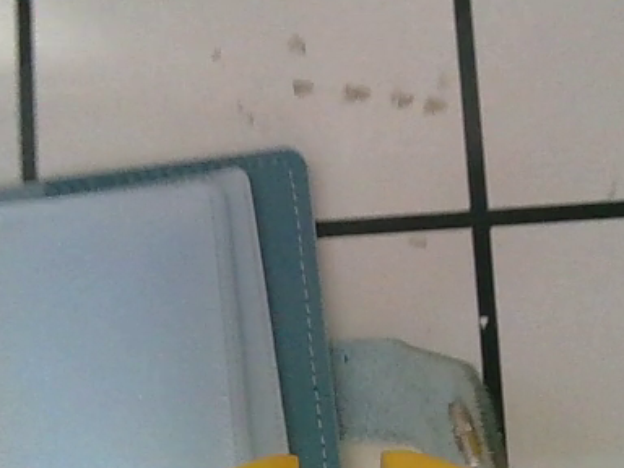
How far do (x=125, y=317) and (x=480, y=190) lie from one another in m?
0.080

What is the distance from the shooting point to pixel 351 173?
14.1 centimetres

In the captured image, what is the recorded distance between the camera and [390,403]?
0.440 ft

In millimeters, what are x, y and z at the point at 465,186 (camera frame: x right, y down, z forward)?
(33, -10, 139)

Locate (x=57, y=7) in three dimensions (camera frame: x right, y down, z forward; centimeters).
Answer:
(-5.8, -5.2, 14.9)

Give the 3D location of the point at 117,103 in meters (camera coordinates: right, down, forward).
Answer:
(-0.044, -0.029, 0.146)

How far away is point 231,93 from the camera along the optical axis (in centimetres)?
14.4

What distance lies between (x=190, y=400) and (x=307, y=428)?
2.5 cm

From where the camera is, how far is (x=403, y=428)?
0.134 m

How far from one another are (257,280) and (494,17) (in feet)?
0.254

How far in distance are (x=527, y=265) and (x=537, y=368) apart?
2.2 cm

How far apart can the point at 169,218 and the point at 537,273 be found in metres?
0.079

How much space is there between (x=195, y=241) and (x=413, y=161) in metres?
0.050

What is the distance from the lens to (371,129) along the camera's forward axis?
0.141 meters

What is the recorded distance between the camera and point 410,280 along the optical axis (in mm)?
138

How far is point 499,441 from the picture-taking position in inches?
5.24

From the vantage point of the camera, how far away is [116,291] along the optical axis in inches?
5.33

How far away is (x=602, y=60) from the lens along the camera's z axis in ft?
0.456
